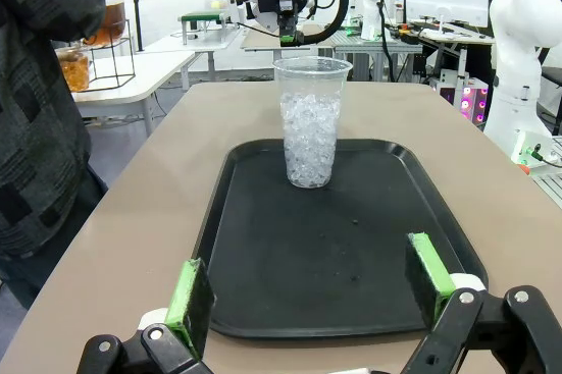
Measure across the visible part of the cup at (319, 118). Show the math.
Physical size ≈ 15.8 cm
Edges: (312, 57), (327, 183)
Size in the image = √((327 − 312)² + (183 − 57)²) = 127 px
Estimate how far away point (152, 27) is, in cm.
339.9
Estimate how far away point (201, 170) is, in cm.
49.8
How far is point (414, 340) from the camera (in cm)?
25.3
